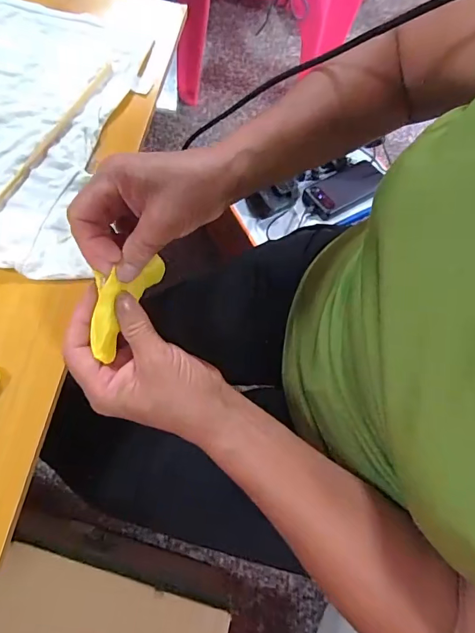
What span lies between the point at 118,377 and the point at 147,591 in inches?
18.30

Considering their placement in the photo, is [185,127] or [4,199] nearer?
[4,199]

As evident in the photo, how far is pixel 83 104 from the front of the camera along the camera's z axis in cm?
39.3

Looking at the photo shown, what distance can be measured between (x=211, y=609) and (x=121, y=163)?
1.992 ft

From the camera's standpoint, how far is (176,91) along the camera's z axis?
980 millimetres

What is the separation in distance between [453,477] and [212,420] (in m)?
0.13

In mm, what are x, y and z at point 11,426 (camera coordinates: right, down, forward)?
(-185, 87, 327)

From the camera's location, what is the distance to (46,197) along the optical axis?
0.36 m

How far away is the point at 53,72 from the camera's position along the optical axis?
0.40 m

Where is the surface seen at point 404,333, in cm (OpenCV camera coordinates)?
(8.9, 0.7, 24.0)

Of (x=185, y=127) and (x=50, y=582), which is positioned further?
(x=185, y=127)

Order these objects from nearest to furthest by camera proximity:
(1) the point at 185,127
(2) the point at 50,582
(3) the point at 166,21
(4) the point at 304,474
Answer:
1. (4) the point at 304,474
2. (3) the point at 166,21
3. (2) the point at 50,582
4. (1) the point at 185,127

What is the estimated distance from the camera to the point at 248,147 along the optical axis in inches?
10.46

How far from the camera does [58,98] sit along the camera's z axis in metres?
0.39

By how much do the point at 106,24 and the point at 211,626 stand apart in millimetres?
772

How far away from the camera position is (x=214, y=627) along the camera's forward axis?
601 millimetres

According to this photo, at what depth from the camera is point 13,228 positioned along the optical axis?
1.155 ft

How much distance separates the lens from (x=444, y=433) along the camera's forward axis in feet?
0.70

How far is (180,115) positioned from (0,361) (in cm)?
88.2

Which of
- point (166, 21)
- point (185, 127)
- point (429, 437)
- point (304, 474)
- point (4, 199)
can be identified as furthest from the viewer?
point (185, 127)

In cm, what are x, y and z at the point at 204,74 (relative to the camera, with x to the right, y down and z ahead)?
(-9.1, -66.0, 102.7)

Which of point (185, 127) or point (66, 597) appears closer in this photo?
point (66, 597)
